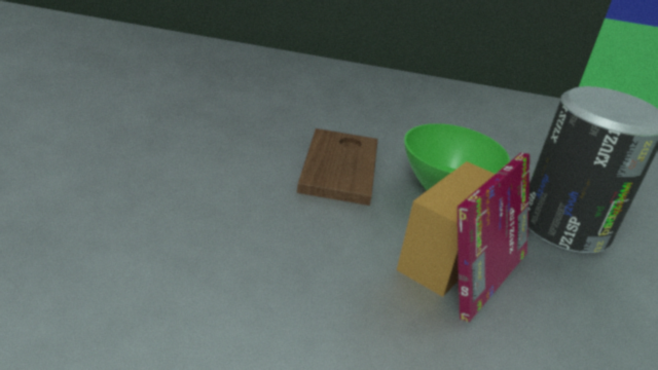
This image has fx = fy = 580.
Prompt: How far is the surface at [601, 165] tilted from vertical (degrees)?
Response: 0°

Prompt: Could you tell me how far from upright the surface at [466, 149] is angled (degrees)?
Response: 30°

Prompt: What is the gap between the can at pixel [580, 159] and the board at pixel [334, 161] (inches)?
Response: 4.8 in

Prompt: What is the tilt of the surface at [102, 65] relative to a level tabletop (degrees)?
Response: 0°

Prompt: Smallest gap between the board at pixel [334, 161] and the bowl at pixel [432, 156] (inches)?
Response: 1.2 in

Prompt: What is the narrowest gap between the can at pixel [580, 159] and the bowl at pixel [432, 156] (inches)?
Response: 0.8 in

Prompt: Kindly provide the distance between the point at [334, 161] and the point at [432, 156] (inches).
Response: 3.6 in

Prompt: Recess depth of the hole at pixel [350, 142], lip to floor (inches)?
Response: 0.2 in

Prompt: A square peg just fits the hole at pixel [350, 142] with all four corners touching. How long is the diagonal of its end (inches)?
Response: 0.8 in

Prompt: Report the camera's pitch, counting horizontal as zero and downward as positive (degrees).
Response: 32°

